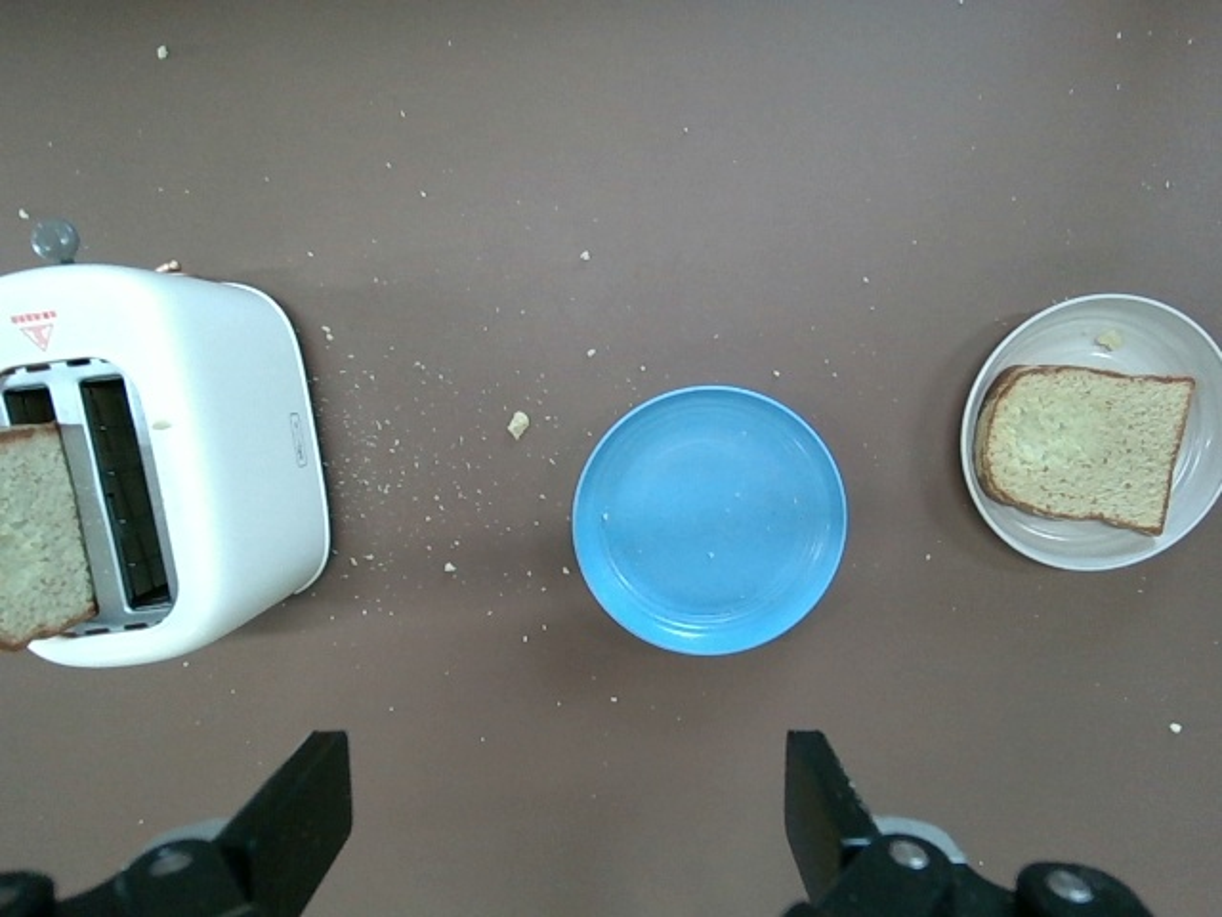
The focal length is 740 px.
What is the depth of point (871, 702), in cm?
57.3
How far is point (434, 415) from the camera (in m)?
0.548
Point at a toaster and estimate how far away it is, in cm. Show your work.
Location: (167, 377)
Edge pixels: (137, 269), (189, 650)
Span in the image = √((189 − 137)² + (650 − 269)²) = 385 px
Actual span ≈ 20.9 cm
Depth = focal length × actual span / span in the image = 740 × 20.9 / 385 = 40.2 cm
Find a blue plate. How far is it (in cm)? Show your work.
Location: (711, 511)
Edge pixels: (573, 520), (846, 520)
Span in the image = 846 − 573 = 273 px
Actual span ≈ 19.7 cm
Depth = focal length × actual span / span in the image = 740 × 19.7 / 273 = 53.4 cm
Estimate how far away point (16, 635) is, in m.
0.357
